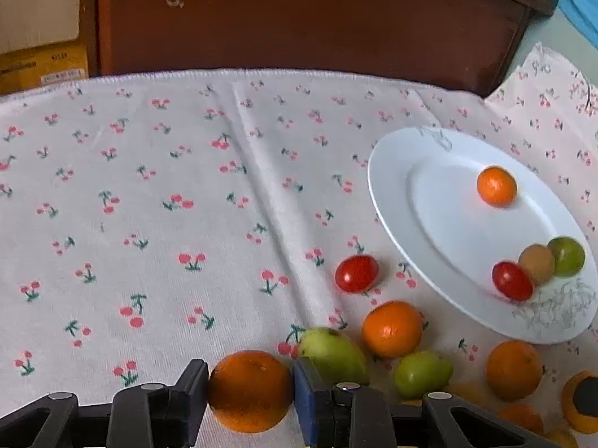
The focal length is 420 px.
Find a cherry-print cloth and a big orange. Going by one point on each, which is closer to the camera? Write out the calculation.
Cherry-print cloth: pixel (88, 237), depth ≈ 21.9 cm
Big orange: pixel (251, 387), depth ≈ 13.9 cm
Compare the depths: 13.9 < 21.9
Answer: big orange
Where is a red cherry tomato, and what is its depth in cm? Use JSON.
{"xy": [508, 275], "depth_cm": 22.3}
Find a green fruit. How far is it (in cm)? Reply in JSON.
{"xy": [423, 372], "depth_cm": 17.6}
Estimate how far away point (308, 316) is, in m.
0.209
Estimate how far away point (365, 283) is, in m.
0.215
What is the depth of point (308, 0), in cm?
30.4
